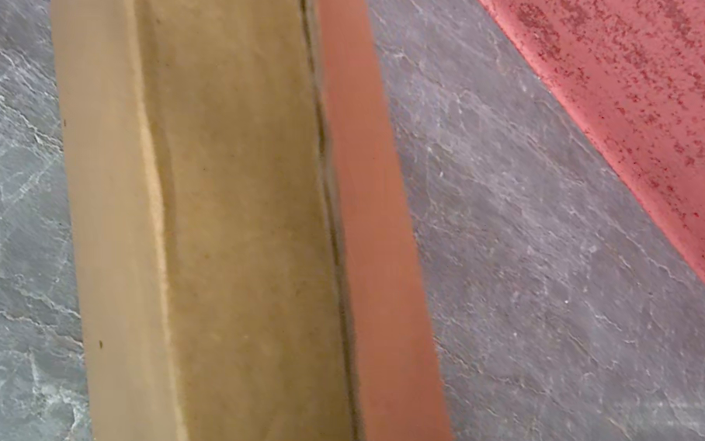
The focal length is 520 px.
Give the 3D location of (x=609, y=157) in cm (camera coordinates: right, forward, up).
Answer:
(22.3, 48.1, 5.1)

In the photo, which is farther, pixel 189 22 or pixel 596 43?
pixel 596 43

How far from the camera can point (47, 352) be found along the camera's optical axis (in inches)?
8.08

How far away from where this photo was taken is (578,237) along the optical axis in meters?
0.420

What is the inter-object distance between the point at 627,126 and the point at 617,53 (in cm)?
6.5

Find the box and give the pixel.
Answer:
[241, 197]

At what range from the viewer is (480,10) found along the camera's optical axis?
433 millimetres

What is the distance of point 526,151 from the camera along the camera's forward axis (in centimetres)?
41.5

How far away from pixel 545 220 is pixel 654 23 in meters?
0.157

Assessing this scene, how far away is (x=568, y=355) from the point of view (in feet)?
1.240

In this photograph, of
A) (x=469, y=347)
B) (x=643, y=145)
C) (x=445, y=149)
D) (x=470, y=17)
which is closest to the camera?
(x=469, y=347)

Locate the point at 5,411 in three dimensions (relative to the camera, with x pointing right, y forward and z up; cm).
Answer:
(-13.5, 19.2, -7.0)

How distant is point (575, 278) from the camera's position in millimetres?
405

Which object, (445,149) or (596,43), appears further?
(596,43)

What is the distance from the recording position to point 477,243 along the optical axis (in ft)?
1.179

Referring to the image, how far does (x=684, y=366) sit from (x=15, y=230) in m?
0.491

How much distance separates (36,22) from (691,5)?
1.371 ft

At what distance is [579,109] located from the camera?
48.7 cm
